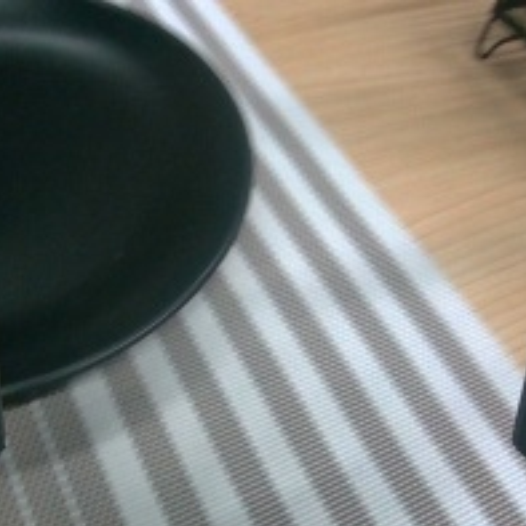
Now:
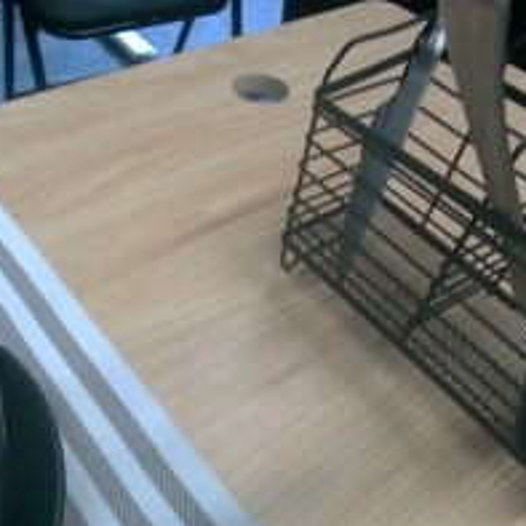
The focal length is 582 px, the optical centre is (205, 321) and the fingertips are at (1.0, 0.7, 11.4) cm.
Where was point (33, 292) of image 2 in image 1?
[207, 29]
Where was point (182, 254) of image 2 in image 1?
[365, 26]
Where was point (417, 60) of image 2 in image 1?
out of view
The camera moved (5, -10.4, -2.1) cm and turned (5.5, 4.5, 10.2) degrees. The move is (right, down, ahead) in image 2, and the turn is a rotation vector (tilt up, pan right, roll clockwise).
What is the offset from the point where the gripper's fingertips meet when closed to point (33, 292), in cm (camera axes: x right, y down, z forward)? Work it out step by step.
Match in image 1: (207, 29)
Lens distortion: small
With the camera's turn undone = (207, 29) rotated by (-5.5, -4.5, -10.2) degrees = (117, 102)
Parallax in y = 102 - 292 = -190 px
Pixels from centre = 102 - 321 = -219 px
Depth = (focal length * move down - pixels from centre * move ahead) / parallax = (582 * (-10.4) - (-219) * (-2.1)) / (-190) = (-6052.8 - 459.9) / (-190) = -6512.7 / (-190) = 34.3 cm
Right of the camera = (x - centre x) * depth / focal length = (33 - 205) * 34.3 / 582 = -10.1 cm
Down from the camera = (y - centre y) * depth / focal length = (292 - 321) * 34.3 / 582 = -1.7 cm
Offset = (right, down, depth) - fingertips = (-10.1, -1.7, 34.3) - (1.0, 0.7, 11.4) = (-11.1, -2.4, 22.9) cm
Would closing now pinch that exact spot? no
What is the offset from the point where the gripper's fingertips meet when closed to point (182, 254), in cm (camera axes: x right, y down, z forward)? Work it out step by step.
Match in image 1: (365, 26)
Lens distortion: small
With the camera's turn undone = (365, 26) rotated by (-5.5, -4.5, -10.2) degrees = (265, 79)
Parallax in y = 79 - 254 = -175 px
Pixels from centre = 79 - 321 = -242 px
Depth = (focal length * move down - pixels from centre * move ahead) / parallax = (582 * (-10.4) - (-242) * (-2.1)) / (-175) = (-6052.8 - 508.2) / (-175) = -6561 / (-175) = 37.5 cm
Right of the camera = (x - centre x) * depth / focal length = (182 - 205) * 37.5 / 582 = -1.5 cm
Down from the camera = (y - centre y) * depth / focal length = (254 - 321) * 37.5 / 582 = -4.3 cm
Offset = (right, down, depth) - fingertips = (-1.5, -4.3, 37.5) - (1.0, 0.7, 11.4) = (-2.5, -5.0, 26.1) cm
Would closing now pinch that exact spot? no
